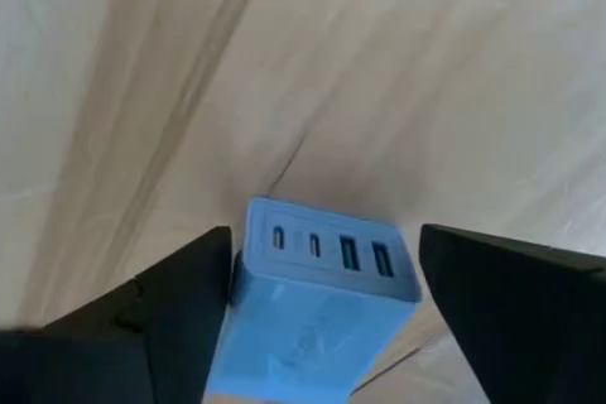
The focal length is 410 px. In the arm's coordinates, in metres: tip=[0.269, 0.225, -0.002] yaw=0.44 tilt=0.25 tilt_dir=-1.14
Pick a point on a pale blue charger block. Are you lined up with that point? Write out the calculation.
Pale blue charger block: at (320, 303)
Where the gripper would land: (332, 244)
Gap right in the picture ≈ -0.005 m
Gap up in the picture ≈ 0.002 m
Picture right, in the arm's axes = (cos(yaw), sin(yaw)) = (cos(0.44), sin(0.44)) = (0.905, 0.426)
Picture up, in the arm's axes = (-sin(yaw), cos(yaw)) = (-0.426, 0.905)
Move = gap right * picture right + gap up * picture up = -0.005 * (0.905, 0.426) + 0.002 * (-0.426, 0.905) = (-0.005, 0.000) m
Goal = tip + move = (0.269, 0.225) + (-0.005, 0.000) = (0.264, 0.225) m
Distance to move = sqrt((-0.005)^2 + 0.000^2) = 0.005 m
Lined up (within 0.02 m)? 0.005 < 0.02, so yes
